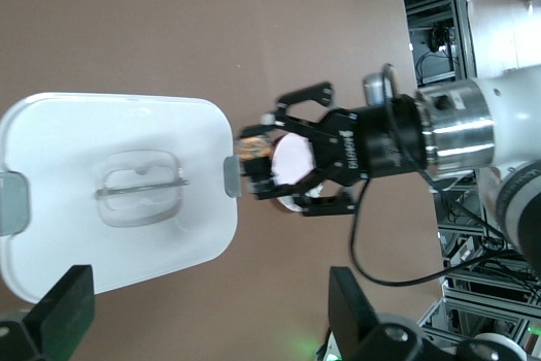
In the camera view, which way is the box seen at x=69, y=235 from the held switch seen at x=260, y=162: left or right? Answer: left
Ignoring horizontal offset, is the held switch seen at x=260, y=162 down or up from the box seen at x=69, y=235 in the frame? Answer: up
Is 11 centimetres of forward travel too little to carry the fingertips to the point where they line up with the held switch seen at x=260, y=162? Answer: yes
